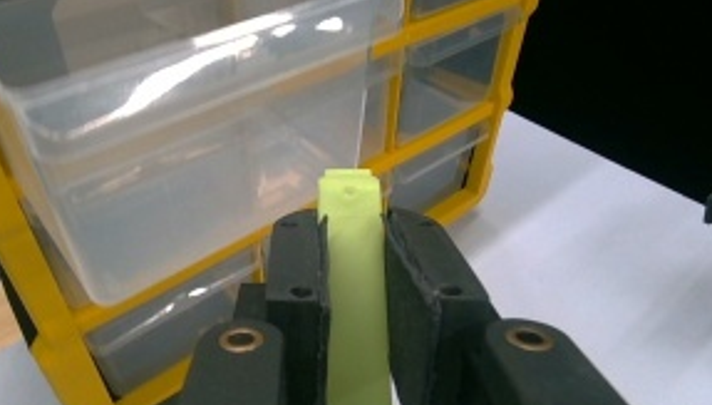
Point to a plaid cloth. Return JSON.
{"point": null}
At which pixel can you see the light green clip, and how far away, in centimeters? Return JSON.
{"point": [356, 336], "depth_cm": 9}
